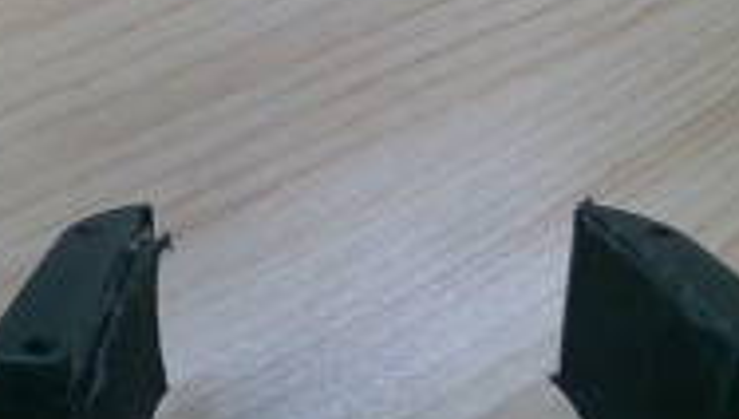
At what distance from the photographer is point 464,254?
0.141 m

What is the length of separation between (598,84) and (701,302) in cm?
9.7

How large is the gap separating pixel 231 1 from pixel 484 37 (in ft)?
0.158

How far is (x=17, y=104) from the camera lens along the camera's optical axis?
0.147m

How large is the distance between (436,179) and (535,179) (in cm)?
1.7

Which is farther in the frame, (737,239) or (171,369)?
(737,239)

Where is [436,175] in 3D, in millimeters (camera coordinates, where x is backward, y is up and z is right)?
(-148, 6, 11)

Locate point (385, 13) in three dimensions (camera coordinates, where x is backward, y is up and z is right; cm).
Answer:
(-16.4, 3.7, 0.2)

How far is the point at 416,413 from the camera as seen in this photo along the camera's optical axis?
12.8 cm

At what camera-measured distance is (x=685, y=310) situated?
69mm

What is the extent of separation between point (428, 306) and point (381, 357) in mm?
12

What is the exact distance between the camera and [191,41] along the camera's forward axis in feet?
0.516

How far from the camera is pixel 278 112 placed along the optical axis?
5.95 inches

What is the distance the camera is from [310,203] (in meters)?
0.143

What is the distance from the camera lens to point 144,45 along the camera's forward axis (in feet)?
0.511

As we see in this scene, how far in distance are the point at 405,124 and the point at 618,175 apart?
0.037 m

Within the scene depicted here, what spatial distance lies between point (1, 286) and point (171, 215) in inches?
1.15

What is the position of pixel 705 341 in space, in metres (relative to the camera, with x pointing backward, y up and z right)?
(-0.067, -0.010, 0.025)

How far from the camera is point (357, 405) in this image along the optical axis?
0.127 meters
